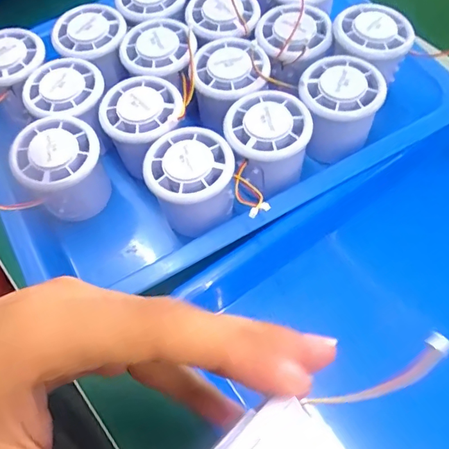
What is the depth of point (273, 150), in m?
0.291
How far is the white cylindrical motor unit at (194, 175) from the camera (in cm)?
30.5
